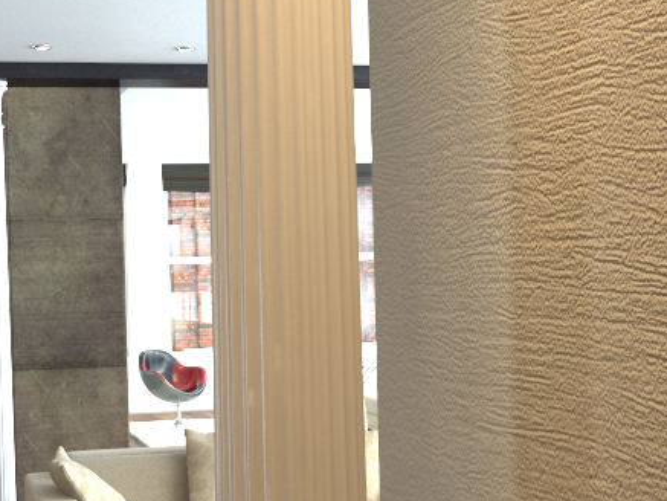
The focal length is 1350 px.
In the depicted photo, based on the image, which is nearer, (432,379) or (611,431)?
(611,431)

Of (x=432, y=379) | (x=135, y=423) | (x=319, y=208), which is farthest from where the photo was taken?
(x=135, y=423)

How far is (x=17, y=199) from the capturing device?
898 cm

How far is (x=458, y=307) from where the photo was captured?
175 cm

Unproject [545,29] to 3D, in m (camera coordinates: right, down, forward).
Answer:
(0.23, -0.24, 1.50)

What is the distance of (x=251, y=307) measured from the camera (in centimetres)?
145

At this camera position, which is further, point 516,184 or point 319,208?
point 516,184

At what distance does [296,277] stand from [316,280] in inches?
0.9

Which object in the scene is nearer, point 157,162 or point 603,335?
point 603,335

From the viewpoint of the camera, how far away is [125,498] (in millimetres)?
6625

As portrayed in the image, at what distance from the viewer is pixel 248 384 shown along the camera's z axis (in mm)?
1453

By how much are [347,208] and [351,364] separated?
17 centimetres

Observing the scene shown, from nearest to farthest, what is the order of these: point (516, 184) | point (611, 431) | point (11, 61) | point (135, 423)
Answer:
point (611, 431) < point (516, 184) < point (11, 61) < point (135, 423)

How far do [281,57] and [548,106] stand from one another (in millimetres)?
295

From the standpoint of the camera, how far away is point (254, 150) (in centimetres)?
146

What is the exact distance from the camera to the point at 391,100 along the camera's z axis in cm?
199

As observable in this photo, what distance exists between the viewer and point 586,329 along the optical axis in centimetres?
142

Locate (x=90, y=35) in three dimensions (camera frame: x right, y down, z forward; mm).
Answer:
(-1401, -1237, 7779)

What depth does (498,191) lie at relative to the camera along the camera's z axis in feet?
5.33

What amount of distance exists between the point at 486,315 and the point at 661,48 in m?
0.49

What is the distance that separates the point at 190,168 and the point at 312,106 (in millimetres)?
15115

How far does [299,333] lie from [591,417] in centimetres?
31

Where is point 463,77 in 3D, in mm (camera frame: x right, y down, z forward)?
(162, -217, 1724)
